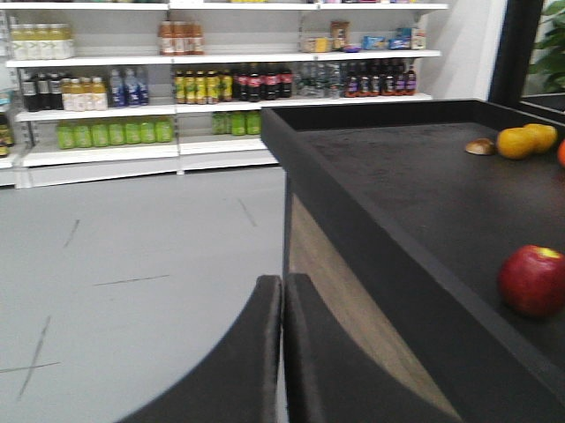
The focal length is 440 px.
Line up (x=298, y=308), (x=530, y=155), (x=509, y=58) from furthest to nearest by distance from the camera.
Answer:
(x=509, y=58)
(x=530, y=155)
(x=298, y=308)

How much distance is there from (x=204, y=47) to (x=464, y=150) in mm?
2223

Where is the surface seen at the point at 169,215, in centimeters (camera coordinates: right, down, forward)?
(-57.1, 9.2, 228.4)

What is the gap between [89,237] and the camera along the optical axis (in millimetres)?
2067

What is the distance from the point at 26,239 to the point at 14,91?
1169 millimetres

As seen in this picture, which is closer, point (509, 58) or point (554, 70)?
point (509, 58)

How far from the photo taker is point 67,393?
1244mm

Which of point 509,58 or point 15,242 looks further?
point 15,242

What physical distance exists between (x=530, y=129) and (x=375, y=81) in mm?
2038

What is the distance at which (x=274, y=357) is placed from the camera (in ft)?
0.257

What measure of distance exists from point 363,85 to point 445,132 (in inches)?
71.54

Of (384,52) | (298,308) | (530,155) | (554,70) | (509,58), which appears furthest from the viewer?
(384,52)

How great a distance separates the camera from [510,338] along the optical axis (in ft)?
1.294

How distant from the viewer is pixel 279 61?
302.3 cm

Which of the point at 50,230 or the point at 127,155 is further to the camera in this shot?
the point at 127,155

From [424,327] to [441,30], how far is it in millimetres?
3091

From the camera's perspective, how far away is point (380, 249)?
59.9 centimetres

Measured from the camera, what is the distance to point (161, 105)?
2809 millimetres

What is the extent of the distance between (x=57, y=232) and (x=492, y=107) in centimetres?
192.4

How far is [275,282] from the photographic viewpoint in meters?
0.110

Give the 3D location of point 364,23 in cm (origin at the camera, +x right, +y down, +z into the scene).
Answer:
(60.5, -125.1, 313.7)

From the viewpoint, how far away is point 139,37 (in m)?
2.802

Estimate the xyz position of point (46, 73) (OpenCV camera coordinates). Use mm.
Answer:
(-1389, -745, 2637)
